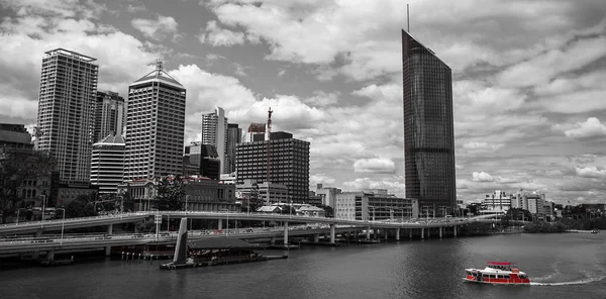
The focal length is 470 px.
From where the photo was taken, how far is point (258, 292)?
7281 cm

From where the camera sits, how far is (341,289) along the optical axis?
78.1 m

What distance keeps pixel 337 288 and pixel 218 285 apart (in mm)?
19745

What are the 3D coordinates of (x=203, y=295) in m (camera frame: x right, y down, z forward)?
(-14.64, 21.48, 69.62)

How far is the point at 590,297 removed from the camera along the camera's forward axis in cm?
7369

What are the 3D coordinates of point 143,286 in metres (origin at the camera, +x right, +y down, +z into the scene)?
(-25.24, 21.72, 75.06)

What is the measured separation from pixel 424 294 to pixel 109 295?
47.5m

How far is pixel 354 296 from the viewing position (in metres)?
72.4

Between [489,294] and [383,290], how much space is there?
17.0 metres

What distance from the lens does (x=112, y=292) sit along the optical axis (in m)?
70.1

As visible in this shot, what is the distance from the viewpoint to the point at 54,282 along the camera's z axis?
251 ft

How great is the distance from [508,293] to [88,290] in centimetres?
6605

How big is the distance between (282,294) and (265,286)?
6.54 m

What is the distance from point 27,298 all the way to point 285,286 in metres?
37.5

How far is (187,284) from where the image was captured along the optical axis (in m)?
77.9

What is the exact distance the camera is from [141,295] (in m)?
68.4

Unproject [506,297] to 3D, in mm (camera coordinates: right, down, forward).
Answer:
(31862, 23165, 74062)

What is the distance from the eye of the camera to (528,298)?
73.3m
